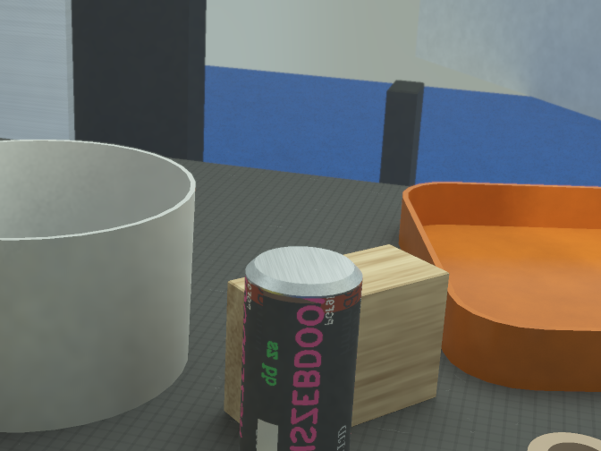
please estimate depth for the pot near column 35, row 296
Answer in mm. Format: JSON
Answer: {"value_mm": 522}
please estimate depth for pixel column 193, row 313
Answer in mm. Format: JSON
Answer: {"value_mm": 707}
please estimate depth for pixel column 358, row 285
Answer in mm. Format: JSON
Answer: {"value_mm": 437}
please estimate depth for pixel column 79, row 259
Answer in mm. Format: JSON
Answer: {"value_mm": 524}
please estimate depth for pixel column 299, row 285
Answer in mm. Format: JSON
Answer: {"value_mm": 425}
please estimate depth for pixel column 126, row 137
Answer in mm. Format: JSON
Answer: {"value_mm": 1842}
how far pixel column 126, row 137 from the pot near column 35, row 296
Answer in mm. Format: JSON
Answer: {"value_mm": 1348}
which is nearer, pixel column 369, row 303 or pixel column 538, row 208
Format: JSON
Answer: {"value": "pixel column 369, row 303"}
